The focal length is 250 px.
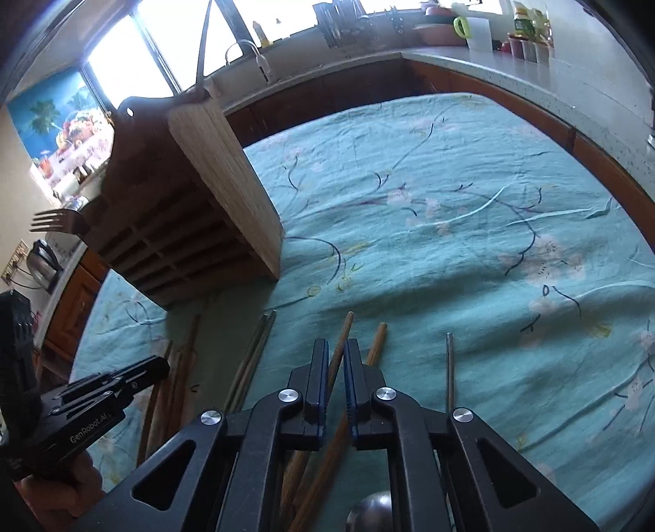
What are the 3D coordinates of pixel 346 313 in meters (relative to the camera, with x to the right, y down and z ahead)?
(0.008, 0.019, 0.148)

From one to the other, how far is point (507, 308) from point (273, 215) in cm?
18.4

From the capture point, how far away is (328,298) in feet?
0.520

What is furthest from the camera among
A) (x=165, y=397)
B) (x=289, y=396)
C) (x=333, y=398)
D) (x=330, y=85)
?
(x=330, y=85)

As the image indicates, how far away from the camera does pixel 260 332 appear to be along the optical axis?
160mm

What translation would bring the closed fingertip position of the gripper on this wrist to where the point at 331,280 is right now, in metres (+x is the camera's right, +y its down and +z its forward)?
(-0.002, -0.036, 0.037)

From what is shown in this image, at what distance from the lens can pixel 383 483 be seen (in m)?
0.087

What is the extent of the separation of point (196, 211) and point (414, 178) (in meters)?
0.177

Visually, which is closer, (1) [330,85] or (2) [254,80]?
(1) [330,85]

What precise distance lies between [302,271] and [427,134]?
0.226 metres

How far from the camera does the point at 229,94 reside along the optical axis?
1.194 meters

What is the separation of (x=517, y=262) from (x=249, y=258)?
17.5cm

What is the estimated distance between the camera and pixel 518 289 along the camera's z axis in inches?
4.57

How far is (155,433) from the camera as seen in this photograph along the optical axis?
132 millimetres

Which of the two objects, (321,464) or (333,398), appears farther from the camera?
(333,398)

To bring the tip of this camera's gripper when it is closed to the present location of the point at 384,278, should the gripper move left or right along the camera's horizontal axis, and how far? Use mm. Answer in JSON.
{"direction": "right", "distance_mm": 30}

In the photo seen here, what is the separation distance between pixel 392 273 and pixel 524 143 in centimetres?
23.9

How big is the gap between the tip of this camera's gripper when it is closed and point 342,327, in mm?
17

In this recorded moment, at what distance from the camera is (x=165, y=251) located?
0.153 metres

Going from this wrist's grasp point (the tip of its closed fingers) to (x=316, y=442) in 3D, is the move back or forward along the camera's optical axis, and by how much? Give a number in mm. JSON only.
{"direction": "back", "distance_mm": 68}

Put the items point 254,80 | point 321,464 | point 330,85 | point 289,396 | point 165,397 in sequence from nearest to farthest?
point 289,396
point 321,464
point 165,397
point 330,85
point 254,80

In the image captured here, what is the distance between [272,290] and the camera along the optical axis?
18.0 centimetres

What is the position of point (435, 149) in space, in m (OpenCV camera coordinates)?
(0.108, -0.138, 0.223)

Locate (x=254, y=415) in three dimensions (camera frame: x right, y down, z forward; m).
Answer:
(-0.023, 0.039, 0.063)

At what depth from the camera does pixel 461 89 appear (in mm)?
420

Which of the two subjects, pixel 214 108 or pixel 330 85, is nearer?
pixel 214 108

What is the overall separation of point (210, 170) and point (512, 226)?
0.645ft
